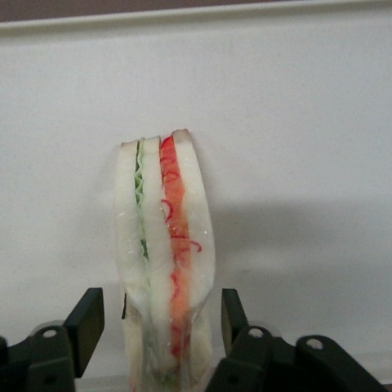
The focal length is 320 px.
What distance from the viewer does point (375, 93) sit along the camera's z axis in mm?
217

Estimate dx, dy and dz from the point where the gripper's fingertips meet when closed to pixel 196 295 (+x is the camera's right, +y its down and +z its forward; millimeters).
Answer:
(17, -9, -18)

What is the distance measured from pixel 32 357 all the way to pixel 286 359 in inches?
3.27

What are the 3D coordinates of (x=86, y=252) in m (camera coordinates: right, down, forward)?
(-0.077, 0.039, 0.220)

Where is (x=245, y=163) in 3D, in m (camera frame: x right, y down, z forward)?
(0.034, -0.022, 0.218)

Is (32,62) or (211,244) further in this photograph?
(32,62)

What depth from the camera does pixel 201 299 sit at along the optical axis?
0.145 m

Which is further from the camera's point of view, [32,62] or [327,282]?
[327,282]

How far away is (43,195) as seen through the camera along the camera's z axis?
21.4 centimetres

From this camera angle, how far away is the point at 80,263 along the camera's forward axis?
0.723 feet

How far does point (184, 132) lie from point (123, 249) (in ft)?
0.288

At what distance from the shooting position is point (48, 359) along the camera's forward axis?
3.71 inches

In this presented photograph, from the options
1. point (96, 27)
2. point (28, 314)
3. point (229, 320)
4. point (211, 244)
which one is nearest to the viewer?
point (229, 320)

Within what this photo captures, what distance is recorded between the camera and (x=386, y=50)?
21.4 centimetres

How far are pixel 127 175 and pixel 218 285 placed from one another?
108 mm

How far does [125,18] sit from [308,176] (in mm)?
160

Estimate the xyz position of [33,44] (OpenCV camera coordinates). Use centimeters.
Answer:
(-10.5, -9.8, 20.2)

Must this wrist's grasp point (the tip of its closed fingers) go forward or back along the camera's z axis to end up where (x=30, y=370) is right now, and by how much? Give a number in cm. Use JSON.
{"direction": "back", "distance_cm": 7.7}

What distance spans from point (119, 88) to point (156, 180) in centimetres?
8.0

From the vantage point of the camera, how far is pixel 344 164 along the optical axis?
0.222 m

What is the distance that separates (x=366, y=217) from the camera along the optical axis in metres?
0.227

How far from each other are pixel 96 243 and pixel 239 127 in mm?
127

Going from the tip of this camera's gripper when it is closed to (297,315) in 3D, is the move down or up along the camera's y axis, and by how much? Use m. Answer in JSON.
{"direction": "down", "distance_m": 0.034}

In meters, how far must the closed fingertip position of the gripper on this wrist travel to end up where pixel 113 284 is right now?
0.075

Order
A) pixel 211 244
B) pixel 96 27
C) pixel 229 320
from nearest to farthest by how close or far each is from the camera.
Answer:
pixel 229 320 → pixel 211 244 → pixel 96 27

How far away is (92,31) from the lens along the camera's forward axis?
20.3 centimetres
